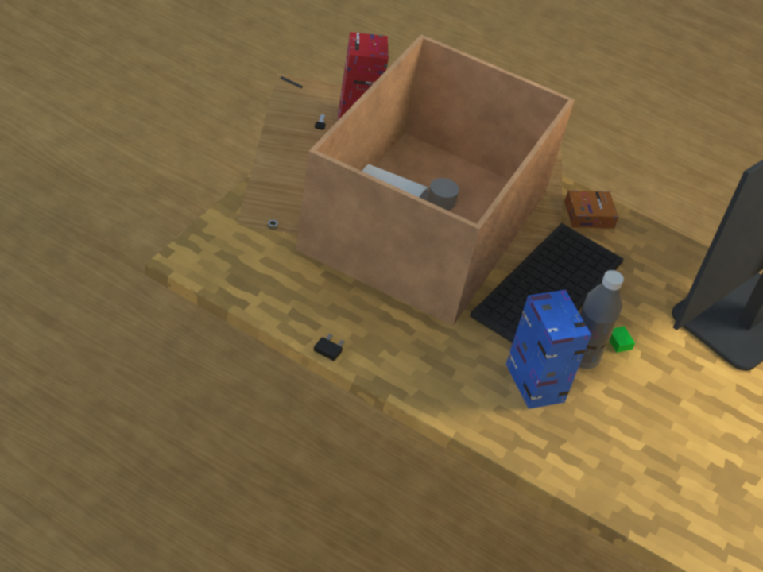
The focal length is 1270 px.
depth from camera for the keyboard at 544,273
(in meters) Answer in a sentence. The z-distance from the camera to the keyboard at 544,273 is 2.18 m.
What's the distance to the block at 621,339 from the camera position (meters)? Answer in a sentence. The camera sees the block at 621,339 at a depth of 2.09 m.
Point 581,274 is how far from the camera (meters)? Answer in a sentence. The distance between the camera and point 581,274 comes out to 2.19 m.
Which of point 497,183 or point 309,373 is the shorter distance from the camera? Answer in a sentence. Looking at point 497,183 and point 309,373, the camera sits closer to point 497,183.
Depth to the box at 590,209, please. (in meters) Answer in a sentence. The depth of the box at 590,209 is 2.29 m.
